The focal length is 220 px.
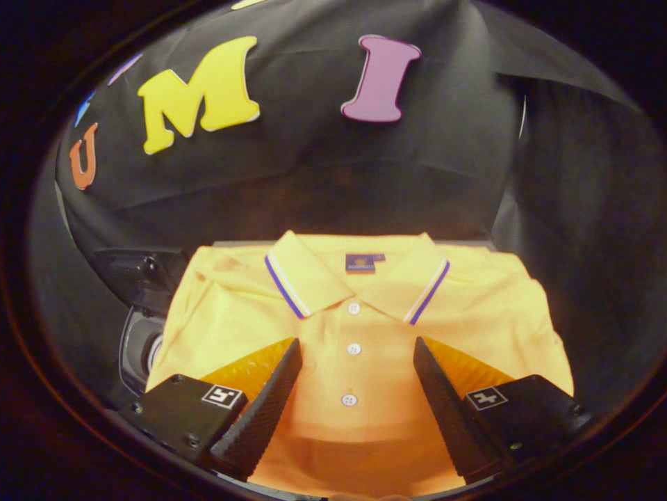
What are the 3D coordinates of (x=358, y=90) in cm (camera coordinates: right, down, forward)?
(3.9, -41.1, 37.1)

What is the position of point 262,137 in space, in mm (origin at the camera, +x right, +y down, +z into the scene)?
(-178, -302, 445)

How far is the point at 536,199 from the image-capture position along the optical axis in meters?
0.342

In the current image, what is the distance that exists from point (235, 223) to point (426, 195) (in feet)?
1.780

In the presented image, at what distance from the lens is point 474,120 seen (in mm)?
360

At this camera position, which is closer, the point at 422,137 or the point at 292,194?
the point at 422,137

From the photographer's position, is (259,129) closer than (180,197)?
Yes

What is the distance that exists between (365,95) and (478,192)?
0.409 meters

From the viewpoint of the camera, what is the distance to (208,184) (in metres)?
0.508

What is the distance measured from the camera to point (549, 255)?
328mm

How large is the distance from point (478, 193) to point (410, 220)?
8.55 inches

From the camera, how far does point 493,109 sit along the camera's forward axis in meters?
0.318

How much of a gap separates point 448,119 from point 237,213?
2.011ft

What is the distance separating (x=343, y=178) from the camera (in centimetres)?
53.7

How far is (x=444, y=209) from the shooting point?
1.828 ft

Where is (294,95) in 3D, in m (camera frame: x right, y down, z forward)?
(-0.103, -0.392, 0.375)

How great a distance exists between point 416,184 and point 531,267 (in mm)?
394

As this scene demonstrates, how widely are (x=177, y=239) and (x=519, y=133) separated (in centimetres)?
104.8

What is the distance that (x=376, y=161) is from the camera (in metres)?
0.503

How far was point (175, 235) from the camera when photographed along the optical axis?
1.974 feet
